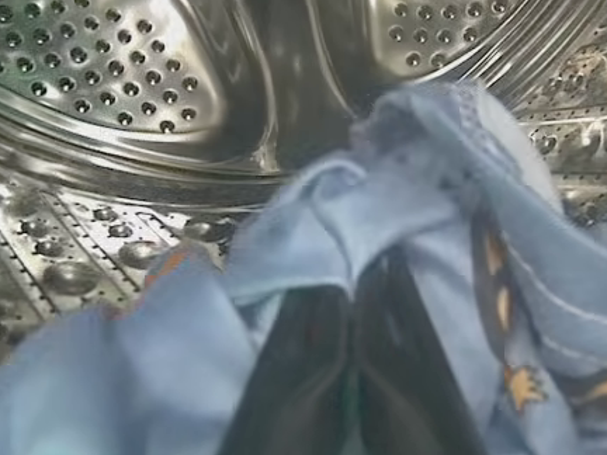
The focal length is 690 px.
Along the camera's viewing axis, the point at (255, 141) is 448 mm out.
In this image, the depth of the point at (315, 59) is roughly 413 mm.
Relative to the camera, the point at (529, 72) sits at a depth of 393 mm.
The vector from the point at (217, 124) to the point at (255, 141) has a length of 26 mm.
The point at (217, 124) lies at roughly 443 mm from the camera.
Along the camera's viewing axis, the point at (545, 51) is 388 mm out.
